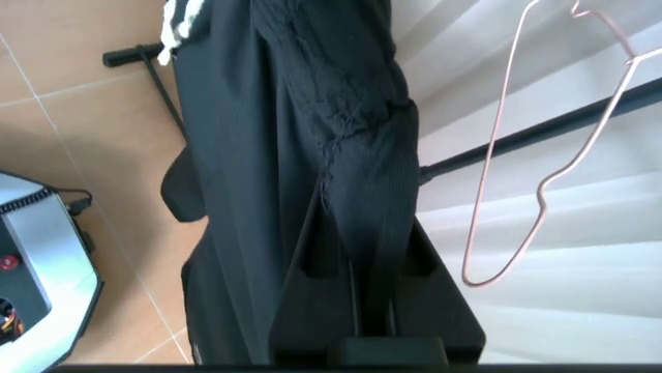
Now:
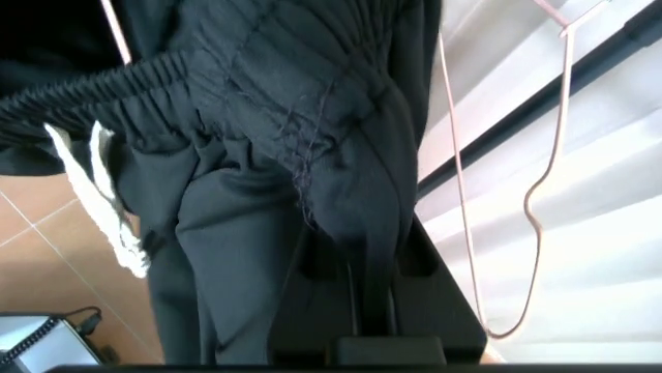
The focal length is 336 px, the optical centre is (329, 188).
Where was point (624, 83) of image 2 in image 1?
[639, 137]
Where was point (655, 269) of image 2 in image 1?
[598, 308]
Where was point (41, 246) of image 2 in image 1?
[42, 119]
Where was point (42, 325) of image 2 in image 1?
[36, 192]
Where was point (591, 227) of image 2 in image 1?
[559, 257]
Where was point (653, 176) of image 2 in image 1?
[630, 227]
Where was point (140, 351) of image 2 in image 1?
[113, 248]
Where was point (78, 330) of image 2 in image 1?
[67, 207]
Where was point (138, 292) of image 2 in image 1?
[126, 195]
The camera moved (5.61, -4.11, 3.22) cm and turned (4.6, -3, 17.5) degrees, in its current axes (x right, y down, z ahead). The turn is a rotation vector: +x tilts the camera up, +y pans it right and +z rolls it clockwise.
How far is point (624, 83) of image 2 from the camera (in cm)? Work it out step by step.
Same point in image 1: (639, 137)
Lens distortion: too large to triangulate
Depth ≈ 54.1 cm
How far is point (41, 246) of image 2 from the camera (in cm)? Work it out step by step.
Same point in image 1: (42, 119)
Lens distortion: small
Corrected for the turn = (42, 119) rotated by (-4.6, 3, -17.5) degrees = (69, 231)
Disparity in x = 69 - 41 = 28 px
Pixels from centre = 69 - 329 = -260 px
Depth = (focal length · move right - pixels from centre · move ahead) / disparity = (336 · 5.61 - (-260) · 3.22) / 28 = (1884.96 - (-837.2)) / 28 = 2722.16 / 28 = 97.2 cm
